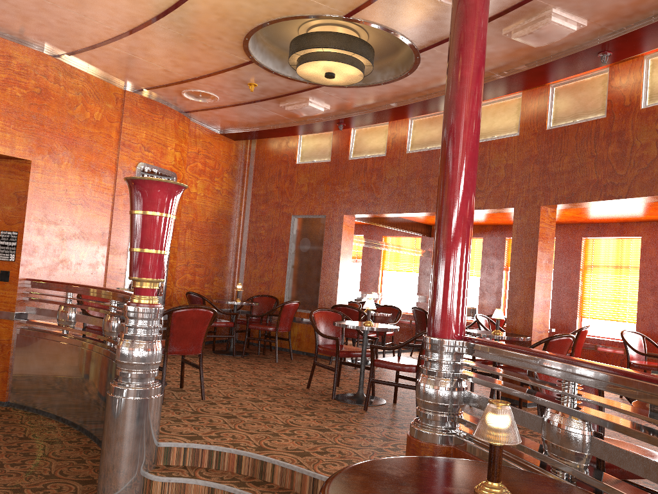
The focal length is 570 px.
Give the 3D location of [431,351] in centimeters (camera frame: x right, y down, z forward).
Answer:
(54, 51, 302)

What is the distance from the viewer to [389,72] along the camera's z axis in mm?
5834

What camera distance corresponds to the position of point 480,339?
2.88 metres

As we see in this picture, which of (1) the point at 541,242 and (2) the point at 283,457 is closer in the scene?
(2) the point at 283,457

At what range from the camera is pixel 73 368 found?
519 cm

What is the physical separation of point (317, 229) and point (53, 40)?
4.17 metres

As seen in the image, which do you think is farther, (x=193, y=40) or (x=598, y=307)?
(x=598, y=307)

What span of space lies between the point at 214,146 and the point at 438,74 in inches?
157

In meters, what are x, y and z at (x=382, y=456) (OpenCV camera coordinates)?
(0.34, 1.31, 3.70)

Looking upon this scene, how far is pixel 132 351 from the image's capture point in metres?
3.40

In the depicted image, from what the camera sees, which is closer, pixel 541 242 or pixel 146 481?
pixel 146 481

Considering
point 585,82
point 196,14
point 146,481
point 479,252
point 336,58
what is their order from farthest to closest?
point 479,252, point 585,82, point 336,58, point 196,14, point 146,481

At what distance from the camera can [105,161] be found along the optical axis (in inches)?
259

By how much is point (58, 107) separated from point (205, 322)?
2996 millimetres

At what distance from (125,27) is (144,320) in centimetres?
302

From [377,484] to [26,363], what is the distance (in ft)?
16.7

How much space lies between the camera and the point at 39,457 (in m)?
4.27

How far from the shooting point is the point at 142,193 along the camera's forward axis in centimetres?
343

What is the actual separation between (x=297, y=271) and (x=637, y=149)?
4908 millimetres

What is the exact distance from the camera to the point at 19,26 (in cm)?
527

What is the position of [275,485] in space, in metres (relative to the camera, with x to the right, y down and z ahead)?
(-0.32, 1.37, 3.39)

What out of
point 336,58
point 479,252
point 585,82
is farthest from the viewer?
point 479,252

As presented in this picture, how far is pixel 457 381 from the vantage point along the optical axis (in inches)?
117
